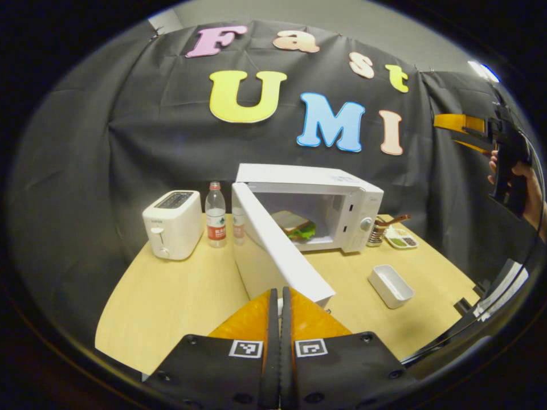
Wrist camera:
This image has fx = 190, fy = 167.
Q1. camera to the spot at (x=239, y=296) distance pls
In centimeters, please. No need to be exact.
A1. Approximately 39 cm.

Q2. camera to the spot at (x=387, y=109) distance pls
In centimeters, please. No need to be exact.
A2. Approximately 76 cm.

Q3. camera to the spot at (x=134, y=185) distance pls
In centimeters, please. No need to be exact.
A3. Approximately 66 cm.

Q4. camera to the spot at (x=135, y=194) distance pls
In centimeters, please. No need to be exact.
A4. Approximately 68 cm.

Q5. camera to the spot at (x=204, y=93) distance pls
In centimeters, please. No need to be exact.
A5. Approximately 61 cm.

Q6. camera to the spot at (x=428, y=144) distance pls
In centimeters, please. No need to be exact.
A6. Approximately 83 cm.

